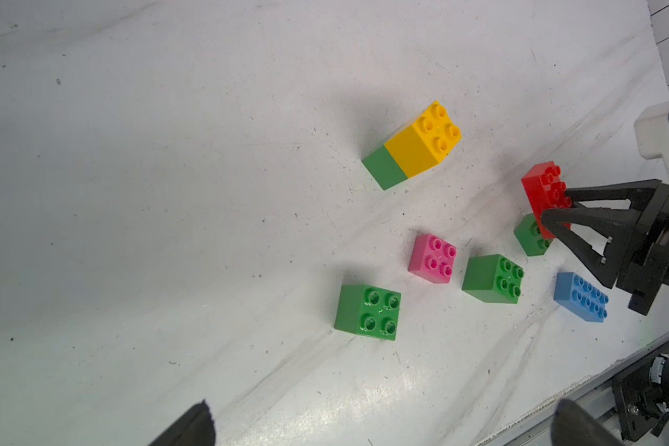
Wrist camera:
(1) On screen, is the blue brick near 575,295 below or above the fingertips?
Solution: Above.
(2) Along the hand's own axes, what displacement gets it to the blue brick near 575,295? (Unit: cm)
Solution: Right 22.1 cm / down 15.1 cm / forward 23.8 cm.
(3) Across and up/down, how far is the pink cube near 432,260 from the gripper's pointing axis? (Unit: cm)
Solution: Right 5.4 cm / down 7.3 cm.
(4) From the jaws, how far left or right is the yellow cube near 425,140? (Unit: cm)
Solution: Right 3.9 cm.
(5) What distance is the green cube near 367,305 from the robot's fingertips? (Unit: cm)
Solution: 14.2 cm.
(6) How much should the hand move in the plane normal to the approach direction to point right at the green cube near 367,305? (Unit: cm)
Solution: Left 0.1 cm / down 6.9 cm.
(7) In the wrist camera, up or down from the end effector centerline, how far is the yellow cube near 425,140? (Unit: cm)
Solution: Up 2.5 cm.
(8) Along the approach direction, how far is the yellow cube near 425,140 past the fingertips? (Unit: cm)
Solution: 17.0 cm.
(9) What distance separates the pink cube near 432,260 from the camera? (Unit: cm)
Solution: 29.1 cm.
